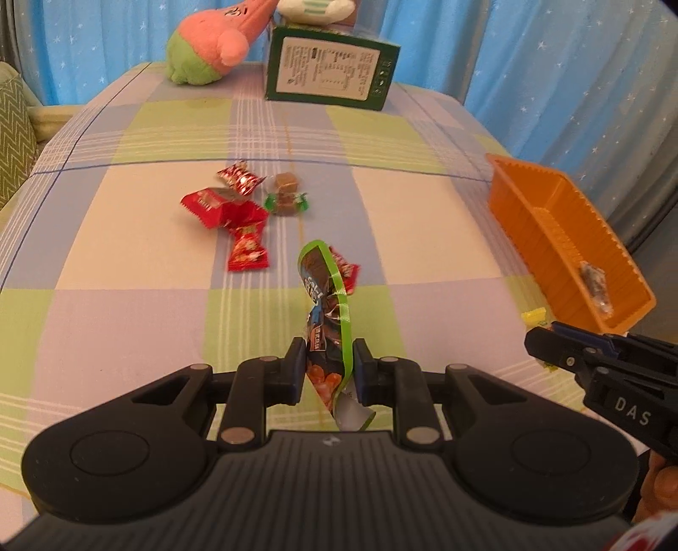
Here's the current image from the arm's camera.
Q: How far does the box label at (326, 70) sit from the white rabbit plush at (315, 9)?
A: About 4.2 inches.
Q: Does the camera see point (503, 80) at a greater distance than the orange tray at (568, 241)? Answer yes or no.
A: Yes.
Q: What's the camera's distance to the box label at (326, 70)?
A: 16.9 inches, roughly.
Q: What is the Euclidean distance between point (391, 15) and the orange tray at (568, 241)?
A: I'd say 26.4 inches.
Q: distance from camera to the white rabbit plush at (315, 9)?
A: Its depth is about 14.3 inches.
